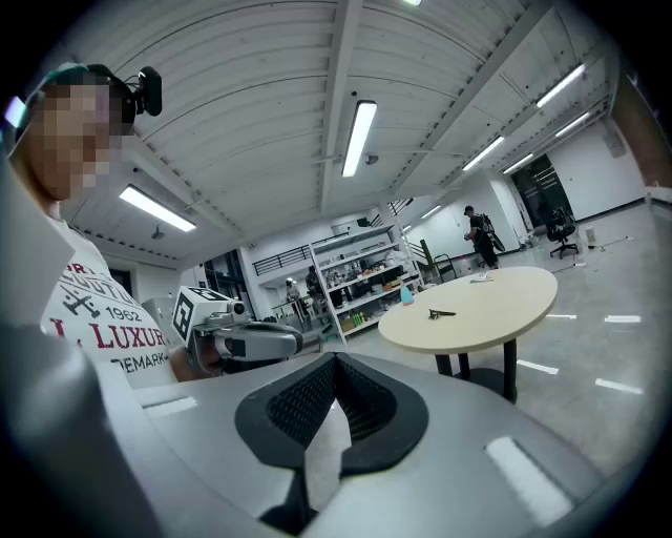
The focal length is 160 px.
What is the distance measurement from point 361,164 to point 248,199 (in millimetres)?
1999

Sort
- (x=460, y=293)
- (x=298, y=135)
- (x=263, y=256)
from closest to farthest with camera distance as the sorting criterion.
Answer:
1. (x=460, y=293)
2. (x=298, y=135)
3. (x=263, y=256)

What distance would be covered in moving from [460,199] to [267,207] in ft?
18.51

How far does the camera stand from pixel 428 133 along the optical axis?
193.7cm

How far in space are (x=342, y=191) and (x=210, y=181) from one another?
2407mm

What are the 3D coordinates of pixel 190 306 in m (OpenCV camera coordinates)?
(-0.182, 0.045, 0.154)

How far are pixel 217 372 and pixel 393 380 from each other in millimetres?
205

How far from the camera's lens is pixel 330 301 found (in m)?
2.78

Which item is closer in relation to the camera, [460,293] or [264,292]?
[460,293]

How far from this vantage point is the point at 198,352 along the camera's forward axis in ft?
0.47

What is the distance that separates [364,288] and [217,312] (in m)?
3.22

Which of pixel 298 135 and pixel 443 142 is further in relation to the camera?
pixel 443 142

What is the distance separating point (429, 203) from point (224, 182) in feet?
18.35

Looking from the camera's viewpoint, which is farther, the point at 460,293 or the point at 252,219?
the point at 252,219

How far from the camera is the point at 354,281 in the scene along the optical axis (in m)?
2.92

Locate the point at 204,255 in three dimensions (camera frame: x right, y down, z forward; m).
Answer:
(-2.990, -0.328, 2.973)

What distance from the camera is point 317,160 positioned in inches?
75.14

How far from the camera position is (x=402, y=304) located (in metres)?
1.13

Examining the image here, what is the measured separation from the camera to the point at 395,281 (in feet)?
10.03

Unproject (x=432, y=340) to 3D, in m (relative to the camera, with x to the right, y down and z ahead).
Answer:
(0.341, 0.253, 0.490)

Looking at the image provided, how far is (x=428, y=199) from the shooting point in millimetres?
4640

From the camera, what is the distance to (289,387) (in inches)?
2.49

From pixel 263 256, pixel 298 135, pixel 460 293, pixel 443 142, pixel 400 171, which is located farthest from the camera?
pixel 263 256
